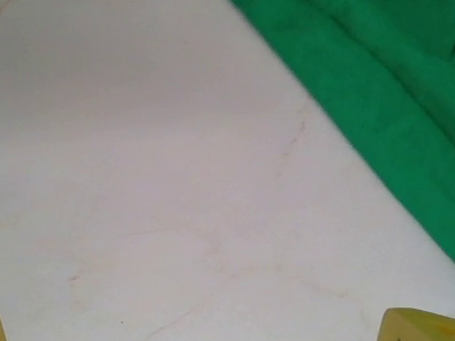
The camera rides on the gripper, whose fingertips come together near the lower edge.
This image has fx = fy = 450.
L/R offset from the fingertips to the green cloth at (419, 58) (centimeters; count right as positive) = 14.4
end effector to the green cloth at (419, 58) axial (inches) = 8.4
